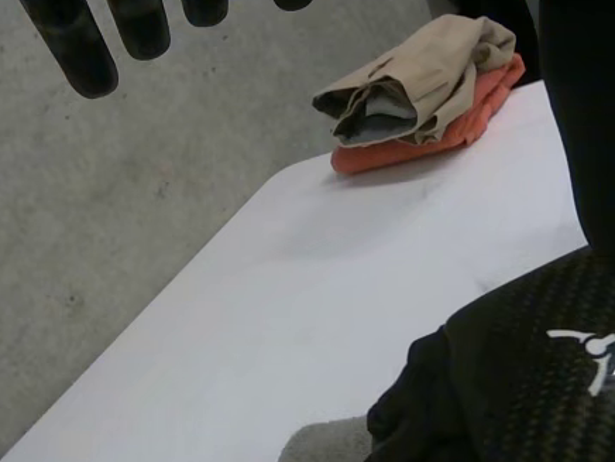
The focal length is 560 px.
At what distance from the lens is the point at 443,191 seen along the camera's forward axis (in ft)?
1.894

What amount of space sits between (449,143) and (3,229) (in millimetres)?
522

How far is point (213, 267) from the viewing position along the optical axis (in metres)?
0.748

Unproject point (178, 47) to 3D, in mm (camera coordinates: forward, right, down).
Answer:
(876, -206, -294)

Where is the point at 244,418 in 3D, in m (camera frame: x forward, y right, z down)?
(0.427, -0.048, 0.143)

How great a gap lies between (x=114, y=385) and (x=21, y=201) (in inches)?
9.76

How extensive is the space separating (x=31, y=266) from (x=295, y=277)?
12.70 inches

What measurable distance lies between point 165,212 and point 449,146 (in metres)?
0.418

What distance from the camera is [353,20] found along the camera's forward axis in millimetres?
1294

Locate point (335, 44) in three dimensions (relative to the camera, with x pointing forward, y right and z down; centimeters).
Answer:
(121.5, 6.1, -41.4)

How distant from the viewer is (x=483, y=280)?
420mm

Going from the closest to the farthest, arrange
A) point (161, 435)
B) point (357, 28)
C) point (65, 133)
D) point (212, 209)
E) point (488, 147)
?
point (161, 435) < point (488, 147) < point (65, 133) < point (212, 209) < point (357, 28)

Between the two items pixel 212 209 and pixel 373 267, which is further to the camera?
pixel 212 209

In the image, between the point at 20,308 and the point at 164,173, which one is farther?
the point at 164,173

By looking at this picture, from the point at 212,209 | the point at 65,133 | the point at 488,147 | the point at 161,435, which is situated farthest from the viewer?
the point at 212,209

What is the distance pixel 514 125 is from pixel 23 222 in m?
0.585

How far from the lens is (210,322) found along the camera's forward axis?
1.980 feet

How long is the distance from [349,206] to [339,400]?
31.9 cm

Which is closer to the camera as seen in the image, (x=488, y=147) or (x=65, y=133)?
(x=488, y=147)

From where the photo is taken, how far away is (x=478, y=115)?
0.640 meters

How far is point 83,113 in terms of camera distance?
0.736 m

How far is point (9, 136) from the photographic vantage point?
0.657m

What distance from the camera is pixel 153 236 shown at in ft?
2.594
